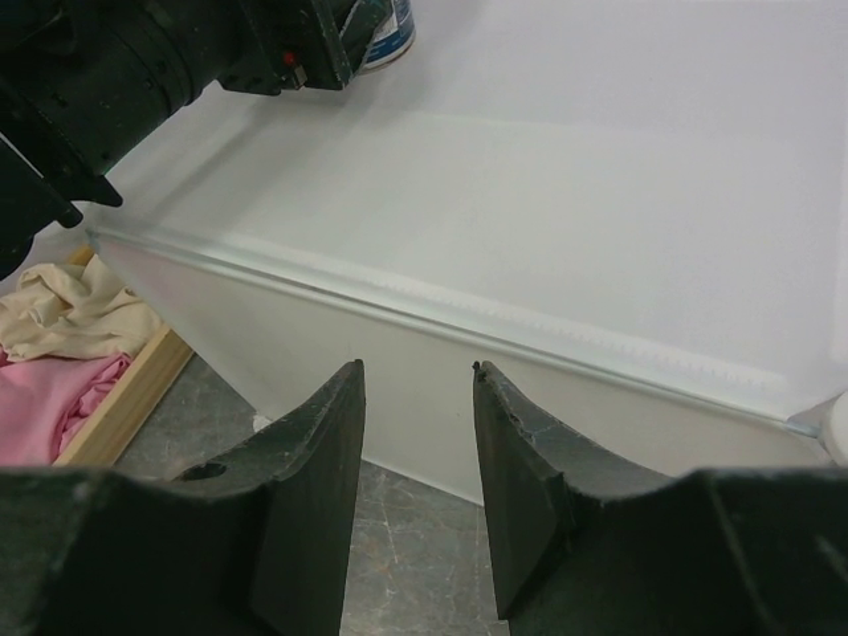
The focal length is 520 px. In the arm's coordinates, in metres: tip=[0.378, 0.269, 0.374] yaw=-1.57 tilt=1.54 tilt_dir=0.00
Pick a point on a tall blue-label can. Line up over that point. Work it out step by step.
Tall blue-label can: pixel (392, 40)
Spot straight below the gripper: (441, 446)
Offset right in the image ~ -0.023 m
Offset up in the image ~ 0.282 m
Image right, in the arm's axes = (cos(yaw), sin(yaw)) = (cos(-1.57), sin(-1.57)) = (0.001, -1.000)
Image up, in the arm's axes = (-sin(yaw), cos(yaw)) = (1.000, 0.001)
Move = offset right * image right + offset up * image up = -0.023 * (0.001, -1.000) + 0.282 * (1.000, 0.001) = (0.282, 0.023) m
Target = tip + move = (0.378, 0.269) + (0.282, 0.023) = (0.660, 0.292) m
Length of the move = sqrt(0.282**2 + 0.023**2) = 0.283 m
Lined up before moving (within 0.02 m)? 0.283 >= 0.02, so no
